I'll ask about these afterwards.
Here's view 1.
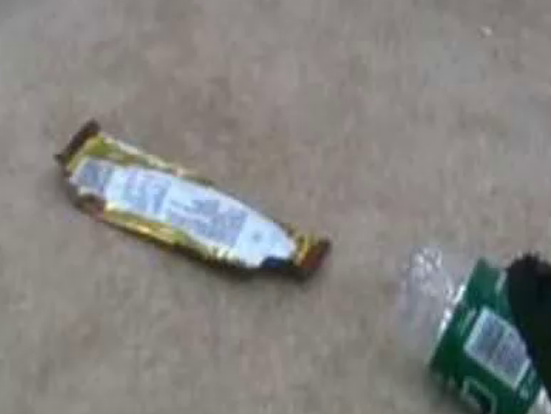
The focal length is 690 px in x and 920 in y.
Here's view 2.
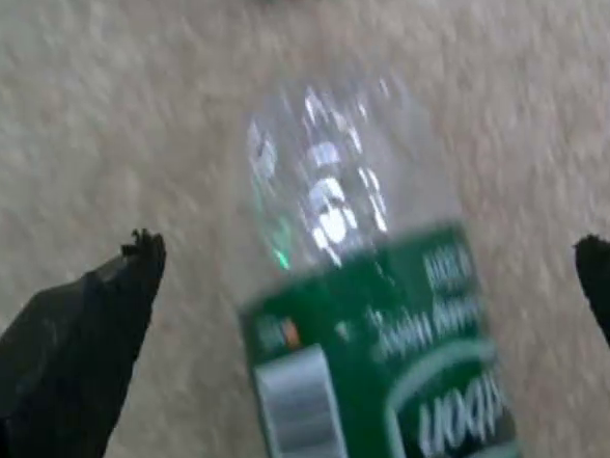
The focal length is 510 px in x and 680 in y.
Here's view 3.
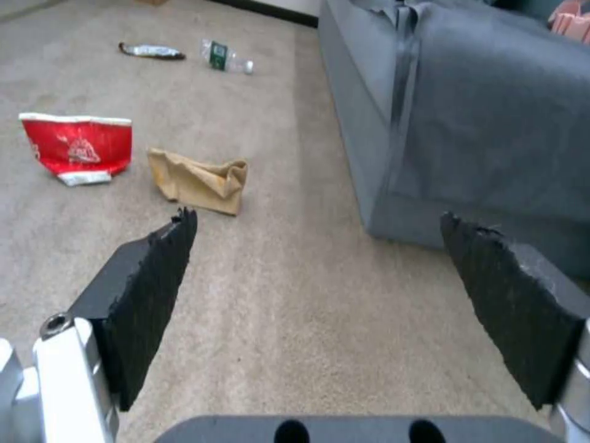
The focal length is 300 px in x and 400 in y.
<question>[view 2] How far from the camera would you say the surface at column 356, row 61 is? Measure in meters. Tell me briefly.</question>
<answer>Estimated at 0.183 meters.</answer>
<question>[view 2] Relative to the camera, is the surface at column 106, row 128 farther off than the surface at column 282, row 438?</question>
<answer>Yep.</answer>
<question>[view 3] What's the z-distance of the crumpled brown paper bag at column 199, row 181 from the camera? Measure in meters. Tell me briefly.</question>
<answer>Around 0.556 meters.</answer>
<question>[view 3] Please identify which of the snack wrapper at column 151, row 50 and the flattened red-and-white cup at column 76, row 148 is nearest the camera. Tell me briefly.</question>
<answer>the flattened red-and-white cup</answer>
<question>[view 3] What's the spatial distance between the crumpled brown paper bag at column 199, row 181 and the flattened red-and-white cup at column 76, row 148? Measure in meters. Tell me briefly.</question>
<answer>It's about 0.222 meters.</answer>
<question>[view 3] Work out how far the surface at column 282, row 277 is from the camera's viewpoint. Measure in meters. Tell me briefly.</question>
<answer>0.499 meters or so.</answer>
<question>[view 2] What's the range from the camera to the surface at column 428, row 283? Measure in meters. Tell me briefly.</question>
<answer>0.105 meters.</answer>
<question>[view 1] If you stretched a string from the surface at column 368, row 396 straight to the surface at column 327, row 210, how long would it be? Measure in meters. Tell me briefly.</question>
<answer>Just about 0.140 meters.</answer>
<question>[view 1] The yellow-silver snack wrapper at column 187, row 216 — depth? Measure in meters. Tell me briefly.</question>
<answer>The depth is 0.489 meters.</answer>
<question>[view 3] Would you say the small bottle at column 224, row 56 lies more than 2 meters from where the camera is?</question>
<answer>Nope.</answer>
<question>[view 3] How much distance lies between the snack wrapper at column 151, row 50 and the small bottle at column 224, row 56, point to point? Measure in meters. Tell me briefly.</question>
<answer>0.244 meters</answer>
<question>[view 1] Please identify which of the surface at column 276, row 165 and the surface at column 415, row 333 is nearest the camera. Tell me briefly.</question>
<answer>Closer: the surface at column 415, row 333</answer>
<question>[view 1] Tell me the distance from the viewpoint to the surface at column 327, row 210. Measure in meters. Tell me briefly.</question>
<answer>Its depth is about 0.537 meters.</answer>
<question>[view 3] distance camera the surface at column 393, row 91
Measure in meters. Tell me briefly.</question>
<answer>It's roughly 0.442 meters from the lens.</answer>
